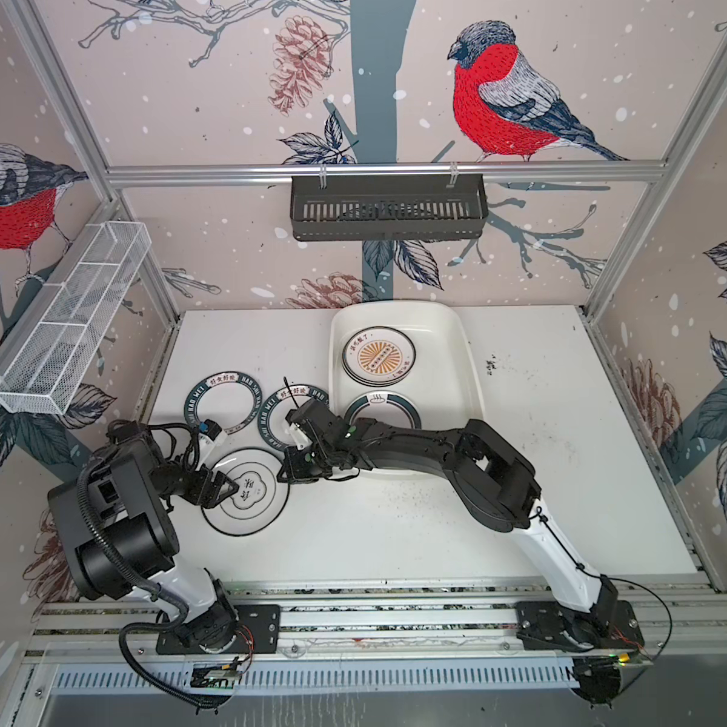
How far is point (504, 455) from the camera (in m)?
0.593
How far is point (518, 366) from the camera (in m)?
1.106
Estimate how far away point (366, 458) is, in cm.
71.2
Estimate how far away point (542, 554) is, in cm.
59.9
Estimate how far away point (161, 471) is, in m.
0.754
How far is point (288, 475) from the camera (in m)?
0.820
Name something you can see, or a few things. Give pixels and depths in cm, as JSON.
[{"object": "large orange sunburst plate", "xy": [374, 357], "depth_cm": 110.3}]
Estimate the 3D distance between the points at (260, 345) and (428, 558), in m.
0.663
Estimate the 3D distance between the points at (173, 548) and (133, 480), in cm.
8.6
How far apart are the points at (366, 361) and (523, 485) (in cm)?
56.4
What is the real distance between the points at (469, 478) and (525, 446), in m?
0.470
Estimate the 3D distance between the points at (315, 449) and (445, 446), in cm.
30.6
